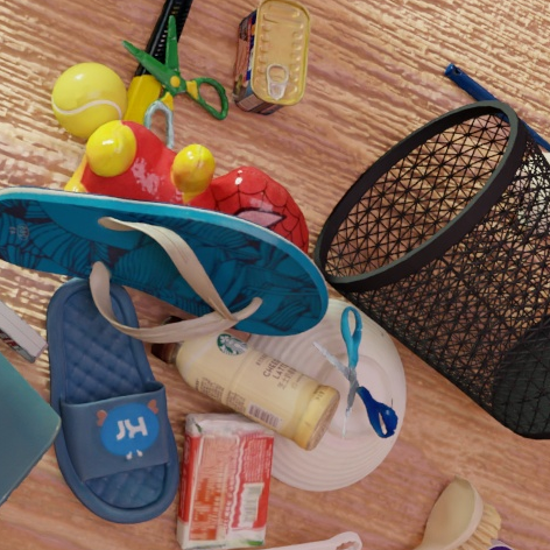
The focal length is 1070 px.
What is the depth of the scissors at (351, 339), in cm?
89.9
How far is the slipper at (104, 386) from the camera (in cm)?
89.8
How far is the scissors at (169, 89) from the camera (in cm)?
96.0
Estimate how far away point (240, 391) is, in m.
0.880
